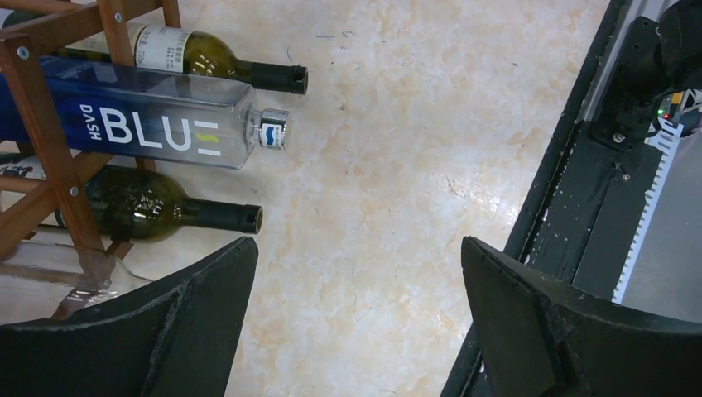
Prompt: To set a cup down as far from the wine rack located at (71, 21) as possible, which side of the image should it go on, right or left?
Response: Right

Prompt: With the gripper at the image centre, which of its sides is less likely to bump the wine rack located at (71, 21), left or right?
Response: Right

